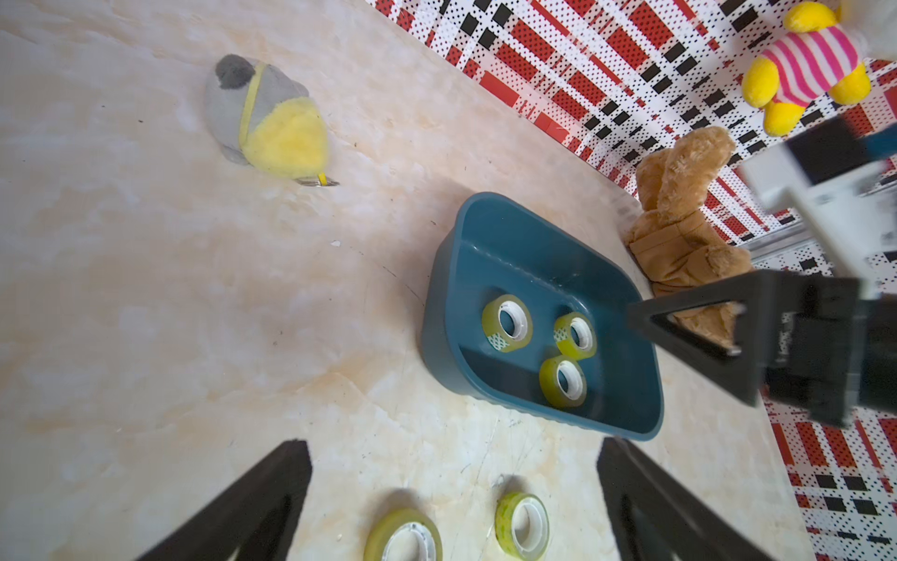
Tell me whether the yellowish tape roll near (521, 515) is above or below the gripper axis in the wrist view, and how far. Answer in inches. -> 7.4 inches down
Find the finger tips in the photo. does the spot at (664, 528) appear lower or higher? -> lower
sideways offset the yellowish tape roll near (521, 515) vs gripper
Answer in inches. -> 2.2 inches to the right
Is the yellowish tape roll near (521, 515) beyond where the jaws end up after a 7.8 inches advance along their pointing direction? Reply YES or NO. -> NO
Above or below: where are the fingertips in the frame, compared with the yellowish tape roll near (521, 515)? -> above
